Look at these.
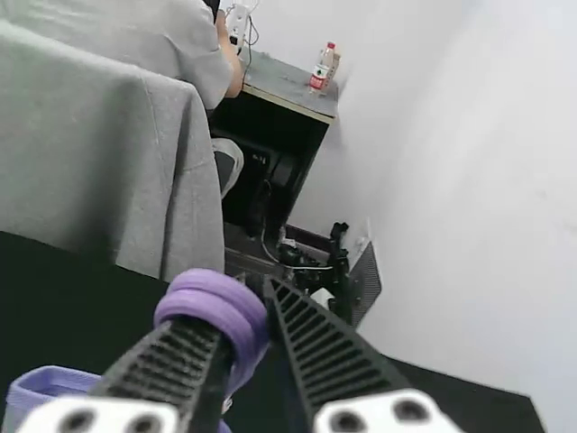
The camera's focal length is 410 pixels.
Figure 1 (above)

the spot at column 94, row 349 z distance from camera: 0.459 m
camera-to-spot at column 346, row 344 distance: 0.096 m
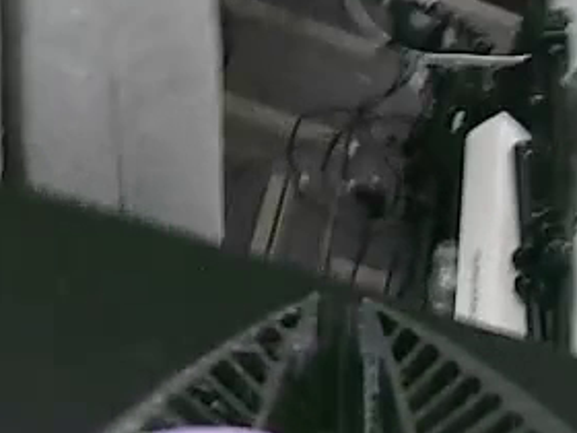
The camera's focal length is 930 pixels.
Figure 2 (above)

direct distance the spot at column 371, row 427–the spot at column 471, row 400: 0.018 m
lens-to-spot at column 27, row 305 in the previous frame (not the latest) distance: 0.468 m
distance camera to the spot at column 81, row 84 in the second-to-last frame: 0.550 m
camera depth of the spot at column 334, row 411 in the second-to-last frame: 0.074 m
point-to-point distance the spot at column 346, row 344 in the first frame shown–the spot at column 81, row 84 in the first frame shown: 0.583 m
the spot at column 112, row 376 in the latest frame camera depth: 0.341 m
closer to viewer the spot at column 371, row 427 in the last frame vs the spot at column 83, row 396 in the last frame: The spot at column 371, row 427 in the last frame
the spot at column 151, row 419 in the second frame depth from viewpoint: 0.107 m
